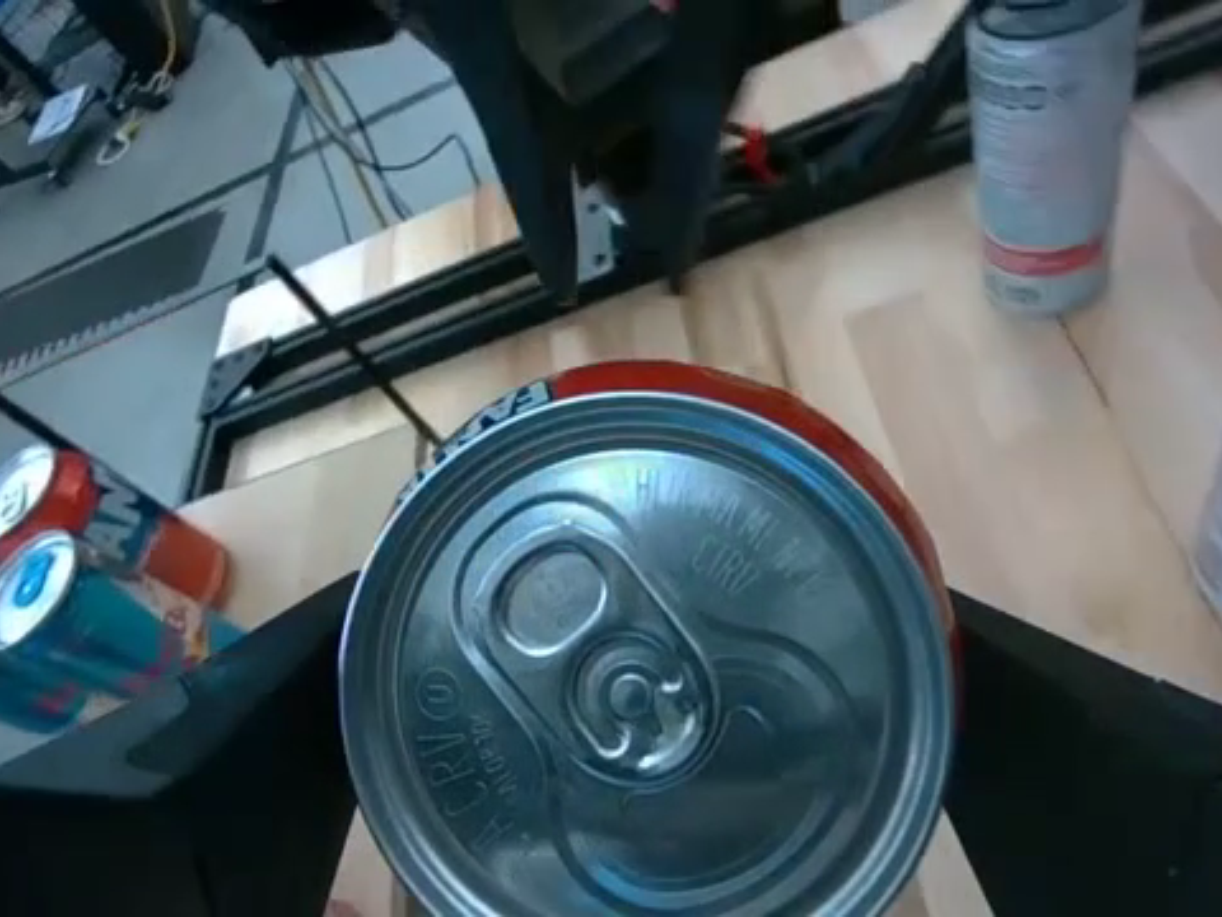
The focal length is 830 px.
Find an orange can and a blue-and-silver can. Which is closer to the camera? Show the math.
Orange can: pixel (52, 487), depth ≈ 39.4 cm
Blue-and-silver can: pixel (80, 615), depth ≈ 32.6 cm
Depths: 32.6 < 39.4
Closer to the camera: blue-and-silver can
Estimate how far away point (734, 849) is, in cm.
7.7
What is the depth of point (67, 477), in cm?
40.0
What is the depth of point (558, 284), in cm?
18.1
